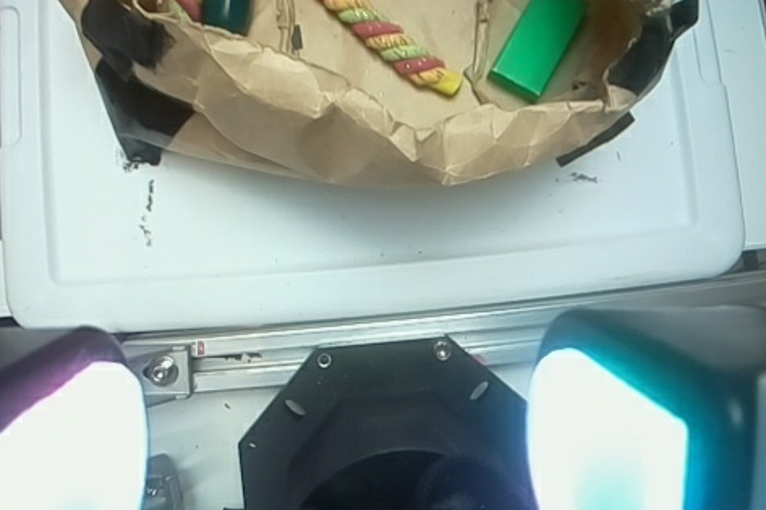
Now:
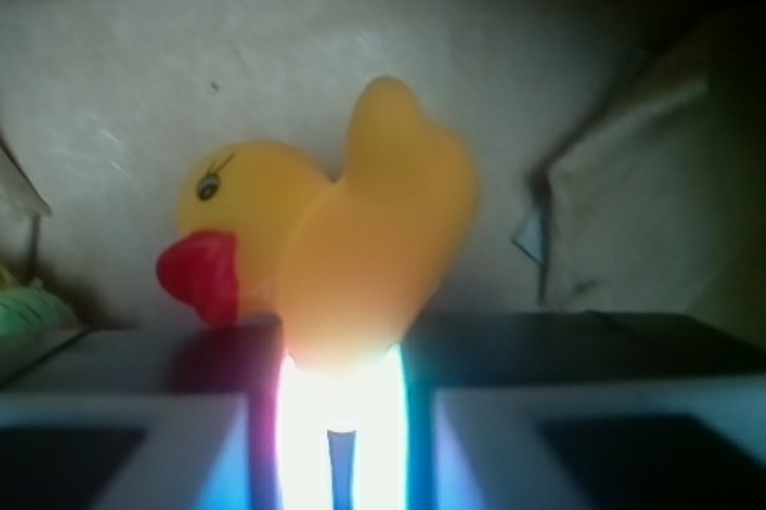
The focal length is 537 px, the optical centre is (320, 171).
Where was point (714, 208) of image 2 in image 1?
out of view
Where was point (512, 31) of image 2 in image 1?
out of view
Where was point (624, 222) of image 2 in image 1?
out of view
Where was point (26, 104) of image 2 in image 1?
out of view
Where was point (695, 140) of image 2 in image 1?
out of view
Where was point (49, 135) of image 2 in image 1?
out of view
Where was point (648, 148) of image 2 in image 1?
out of view
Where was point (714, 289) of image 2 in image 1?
out of view
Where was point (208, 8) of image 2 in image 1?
out of view
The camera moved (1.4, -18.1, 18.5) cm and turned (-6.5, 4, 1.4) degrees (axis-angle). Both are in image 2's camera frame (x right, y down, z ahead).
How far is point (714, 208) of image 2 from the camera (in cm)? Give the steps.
In image 1: out of view, so can't triangulate
Estimated depth ≈ 10.5 cm
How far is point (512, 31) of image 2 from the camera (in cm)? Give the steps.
In image 1: out of view, so can't triangulate
Estimated depth ≈ 10.3 cm
